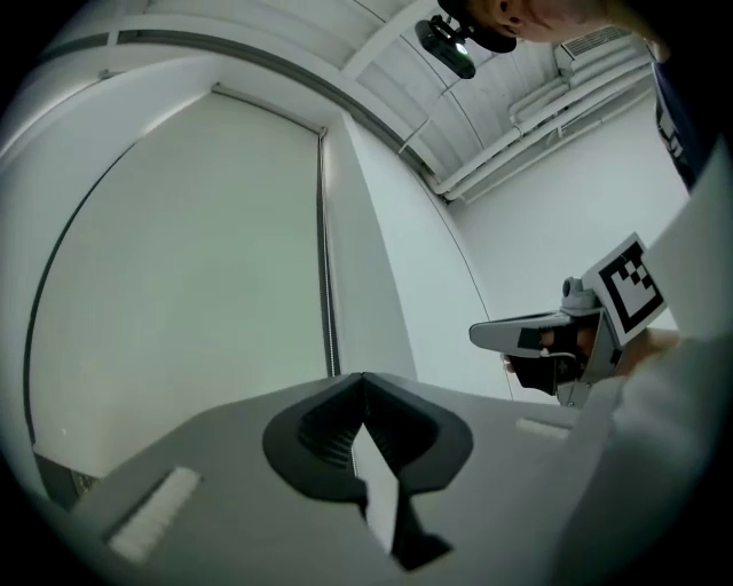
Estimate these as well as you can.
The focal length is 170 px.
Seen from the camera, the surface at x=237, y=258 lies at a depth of 14.4 inches.
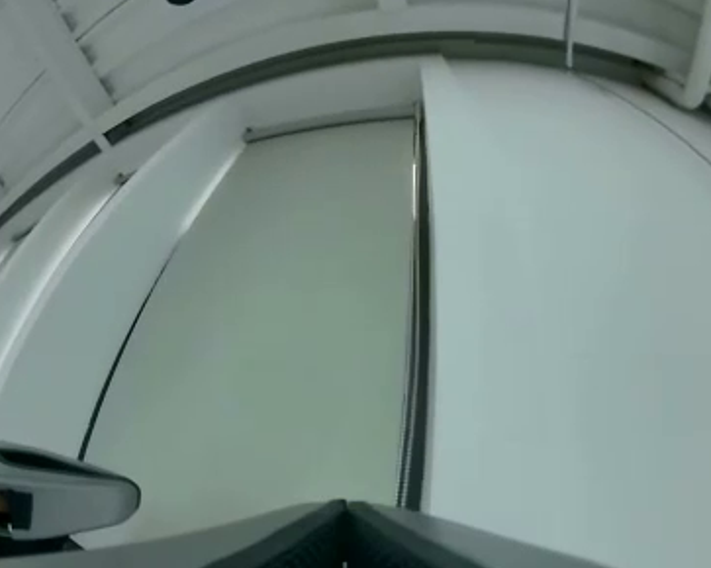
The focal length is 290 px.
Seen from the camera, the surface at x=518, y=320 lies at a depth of 10.0 inches.
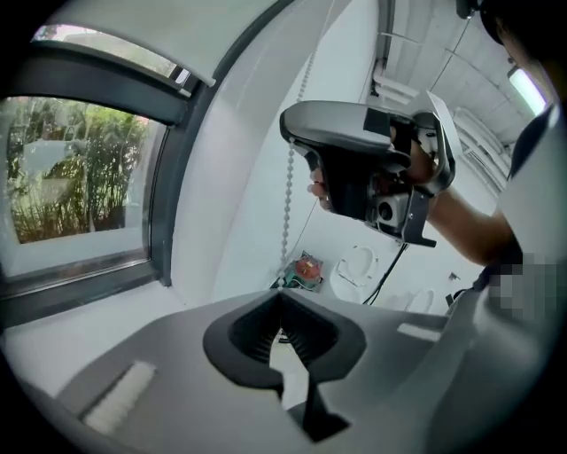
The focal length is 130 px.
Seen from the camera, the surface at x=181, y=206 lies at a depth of 13.4 inches.
